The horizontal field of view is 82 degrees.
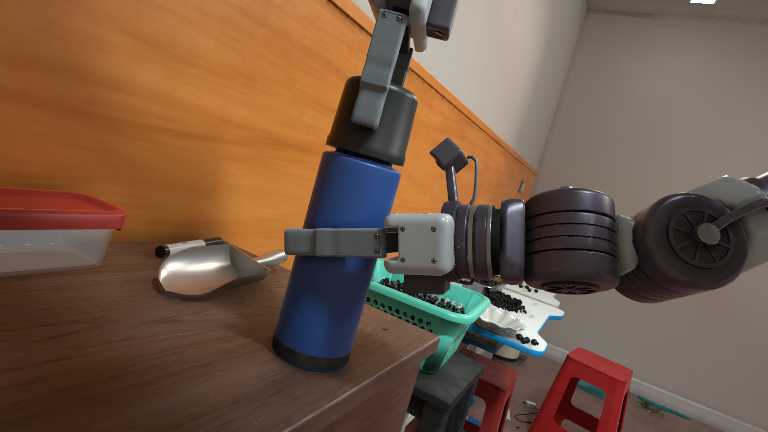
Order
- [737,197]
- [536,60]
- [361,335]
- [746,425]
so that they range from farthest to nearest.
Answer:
[746,425]
[536,60]
[361,335]
[737,197]

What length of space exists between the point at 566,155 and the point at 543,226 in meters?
3.158

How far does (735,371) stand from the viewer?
2739mm

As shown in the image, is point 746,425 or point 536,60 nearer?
point 536,60

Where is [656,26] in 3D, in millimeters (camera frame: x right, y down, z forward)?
(1846, -1284, 3000)

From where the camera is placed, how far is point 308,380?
38.1 centimetres

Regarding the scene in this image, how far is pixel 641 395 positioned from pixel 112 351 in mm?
3414

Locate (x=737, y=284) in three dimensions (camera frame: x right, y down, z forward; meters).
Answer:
(2.196, 0.426, 2.751)

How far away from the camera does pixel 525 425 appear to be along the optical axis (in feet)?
6.890

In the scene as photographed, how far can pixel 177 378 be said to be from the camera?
331 mm

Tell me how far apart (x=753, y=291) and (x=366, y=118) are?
10.892 feet

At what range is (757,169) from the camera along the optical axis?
8.951 ft

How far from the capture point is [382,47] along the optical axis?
0.356 meters

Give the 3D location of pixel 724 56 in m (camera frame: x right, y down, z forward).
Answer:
(2.173, -1.018, 2.825)

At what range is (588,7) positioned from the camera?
317.8 cm

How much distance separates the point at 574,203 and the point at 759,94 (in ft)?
10.931

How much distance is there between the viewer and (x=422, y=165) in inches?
56.43

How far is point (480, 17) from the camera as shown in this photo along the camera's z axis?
1.528 meters

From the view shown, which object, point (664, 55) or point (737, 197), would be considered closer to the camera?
point (737, 197)

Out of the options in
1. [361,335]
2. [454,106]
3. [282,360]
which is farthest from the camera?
[454,106]

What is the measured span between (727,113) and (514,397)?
2237mm

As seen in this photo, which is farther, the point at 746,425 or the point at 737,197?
the point at 746,425

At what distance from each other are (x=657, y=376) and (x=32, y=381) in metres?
3.461
